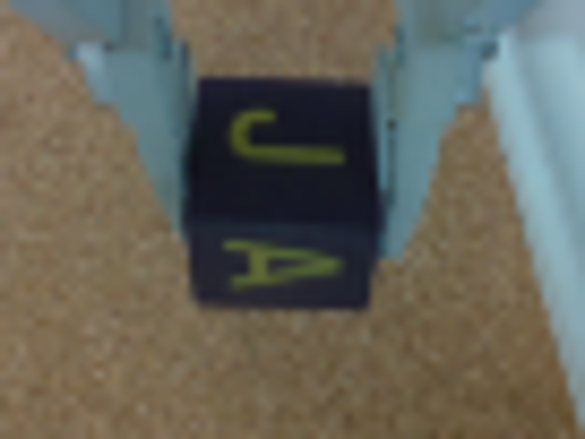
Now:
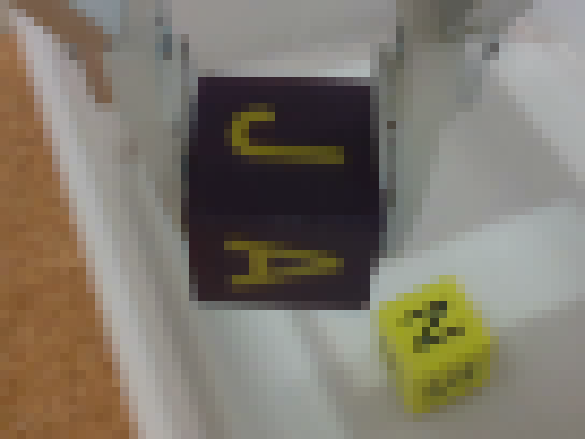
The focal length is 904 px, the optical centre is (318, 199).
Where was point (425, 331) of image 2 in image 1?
out of view
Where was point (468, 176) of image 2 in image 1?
out of view
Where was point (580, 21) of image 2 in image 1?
out of view
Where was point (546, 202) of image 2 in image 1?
out of view
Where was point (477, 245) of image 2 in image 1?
out of view
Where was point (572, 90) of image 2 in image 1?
out of view
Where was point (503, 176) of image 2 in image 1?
out of view
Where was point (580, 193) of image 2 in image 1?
out of view
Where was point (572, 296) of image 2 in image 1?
out of view
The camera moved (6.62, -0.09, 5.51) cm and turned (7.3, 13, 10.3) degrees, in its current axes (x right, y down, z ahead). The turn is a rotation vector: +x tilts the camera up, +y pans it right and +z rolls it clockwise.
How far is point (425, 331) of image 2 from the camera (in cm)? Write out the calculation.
In image 1: out of view, so can't triangulate
Depth ≈ 35.0 cm
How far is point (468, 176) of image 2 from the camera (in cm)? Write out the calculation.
In image 1: out of view, so can't triangulate
Depth ≈ 44.3 cm
